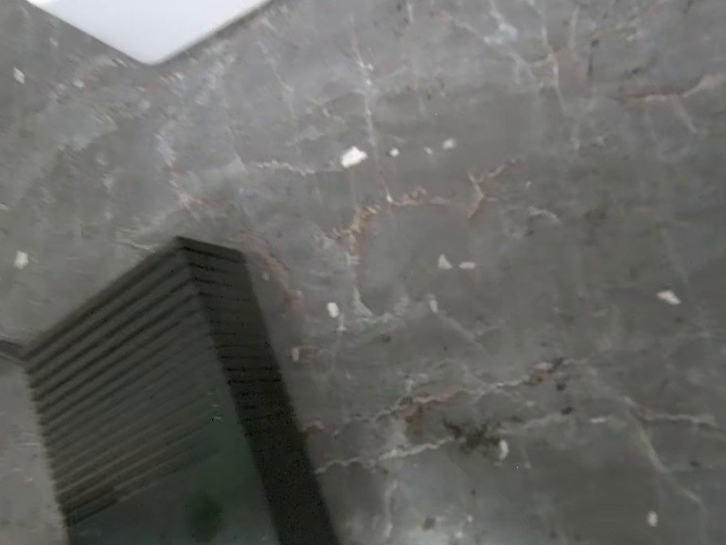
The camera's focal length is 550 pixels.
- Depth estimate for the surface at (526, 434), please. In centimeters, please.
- Roughly 12 centimeters
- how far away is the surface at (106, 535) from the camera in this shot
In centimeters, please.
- Roughly 13 centimeters
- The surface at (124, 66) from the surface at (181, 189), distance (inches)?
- Roughly 2 inches
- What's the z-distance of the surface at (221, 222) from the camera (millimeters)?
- Roughly 164 millimeters
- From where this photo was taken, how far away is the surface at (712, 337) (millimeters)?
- Roughly 111 millimeters
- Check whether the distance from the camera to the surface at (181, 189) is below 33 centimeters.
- Yes
